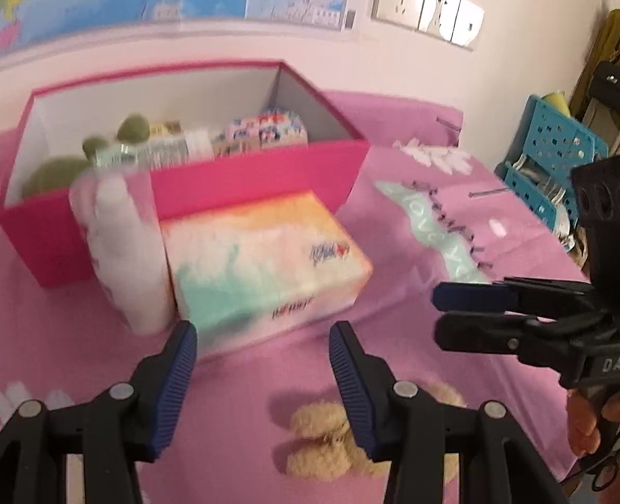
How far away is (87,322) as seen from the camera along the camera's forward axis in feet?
0.61

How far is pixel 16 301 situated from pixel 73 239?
0.09m

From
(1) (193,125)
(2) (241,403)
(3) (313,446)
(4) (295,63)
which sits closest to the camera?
(3) (313,446)

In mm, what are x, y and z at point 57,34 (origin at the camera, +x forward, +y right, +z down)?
(195, -249, -230)

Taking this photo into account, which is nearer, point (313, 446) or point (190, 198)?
point (313, 446)

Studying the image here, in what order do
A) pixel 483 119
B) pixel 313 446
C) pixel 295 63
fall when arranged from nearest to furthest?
pixel 313 446
pixel 295 63
pixel 483 119

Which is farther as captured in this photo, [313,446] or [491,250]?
[491,250]

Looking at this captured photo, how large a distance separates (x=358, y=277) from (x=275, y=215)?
7.1 centimetres

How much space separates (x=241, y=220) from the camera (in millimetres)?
210

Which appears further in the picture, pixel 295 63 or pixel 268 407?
pixel 295 63

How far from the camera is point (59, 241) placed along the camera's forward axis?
0.539 ft

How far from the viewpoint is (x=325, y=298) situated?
0.678 ft

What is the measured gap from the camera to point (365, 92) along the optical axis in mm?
442

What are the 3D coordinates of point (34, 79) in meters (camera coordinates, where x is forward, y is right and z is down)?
(0.213, -0.291, -0.193)

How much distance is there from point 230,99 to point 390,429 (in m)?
0.36

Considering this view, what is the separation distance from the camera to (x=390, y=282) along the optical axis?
27.1cm

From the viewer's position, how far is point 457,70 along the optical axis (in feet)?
1.56

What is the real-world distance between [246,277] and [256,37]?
0.30m

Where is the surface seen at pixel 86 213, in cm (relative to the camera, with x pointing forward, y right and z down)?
(11.8, -10.0, -1.7)

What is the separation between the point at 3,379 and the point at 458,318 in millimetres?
279

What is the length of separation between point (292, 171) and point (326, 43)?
0.826ft

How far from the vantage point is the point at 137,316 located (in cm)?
17.5

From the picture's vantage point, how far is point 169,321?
20.1 centimetres
